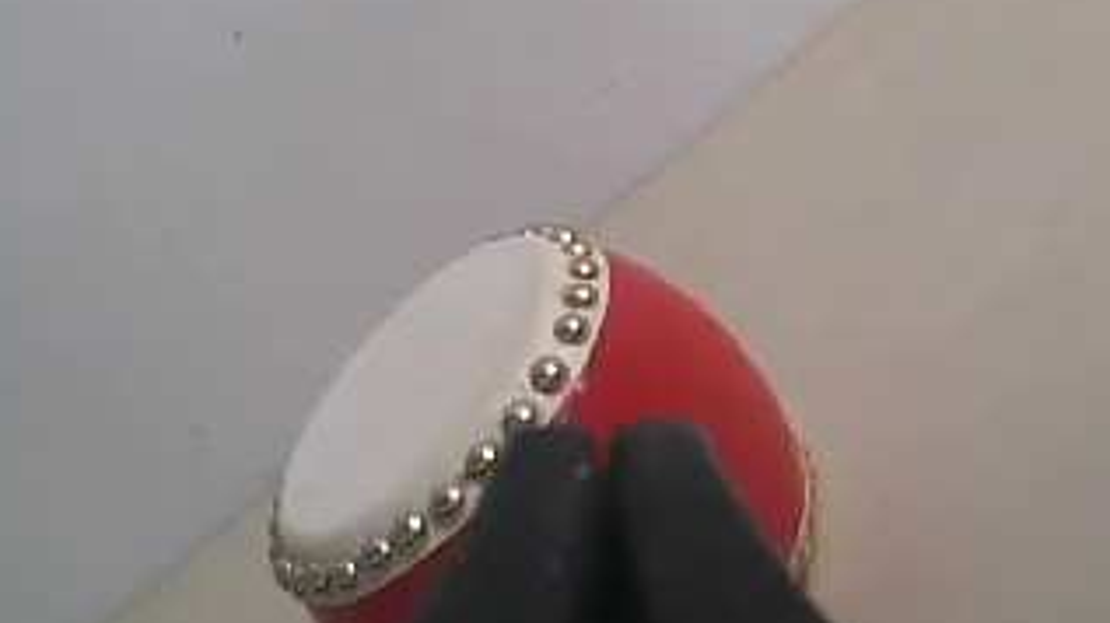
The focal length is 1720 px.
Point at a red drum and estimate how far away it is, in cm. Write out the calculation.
Position in the image: (537, 334)
Endpoints: (280, 489), (761, 381)
Span in pixels = √((761 - 280)² + (489 - 381)²) = 493 px
Physical span ≈ 13.5 cm
Distance from the camera = focal length × physical span / span in pixels = 1720 × 13.5 / 493 = 47.1 cm
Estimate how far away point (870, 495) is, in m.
0.465
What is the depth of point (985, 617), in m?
0.404
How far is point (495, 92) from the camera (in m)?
0.698
